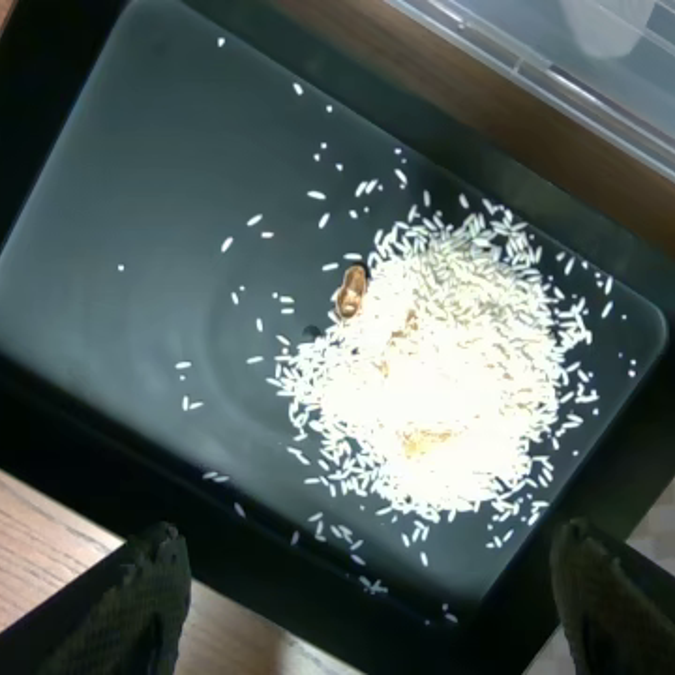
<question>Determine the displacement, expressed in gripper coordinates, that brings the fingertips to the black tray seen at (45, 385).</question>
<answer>left 0.133 m, down 0.057 m, forward 0.148 m</answer>
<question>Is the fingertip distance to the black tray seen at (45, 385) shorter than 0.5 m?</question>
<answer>yes</answer>
